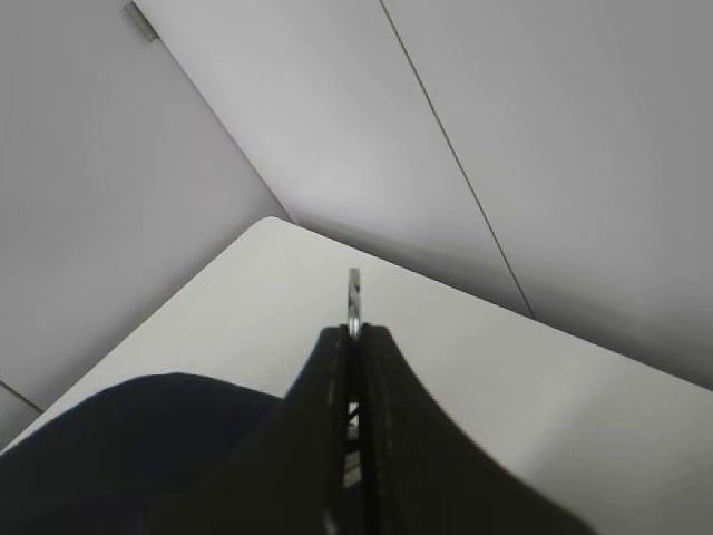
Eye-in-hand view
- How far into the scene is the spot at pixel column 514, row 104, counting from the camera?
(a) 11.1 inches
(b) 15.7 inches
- (a) 11.1 inches
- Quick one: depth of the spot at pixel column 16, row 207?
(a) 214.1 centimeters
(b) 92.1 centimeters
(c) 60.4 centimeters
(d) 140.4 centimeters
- (c) 60.4 centimeters
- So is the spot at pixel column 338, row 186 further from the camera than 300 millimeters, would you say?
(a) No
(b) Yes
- (b) Yes
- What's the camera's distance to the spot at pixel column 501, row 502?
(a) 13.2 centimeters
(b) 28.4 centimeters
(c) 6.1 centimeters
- (c) 6.1 centimeters
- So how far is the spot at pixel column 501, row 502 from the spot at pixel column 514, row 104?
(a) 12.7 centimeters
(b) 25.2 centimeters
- (b) 25.2 centimeters
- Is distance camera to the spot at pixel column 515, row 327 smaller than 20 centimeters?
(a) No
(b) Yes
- (a) No
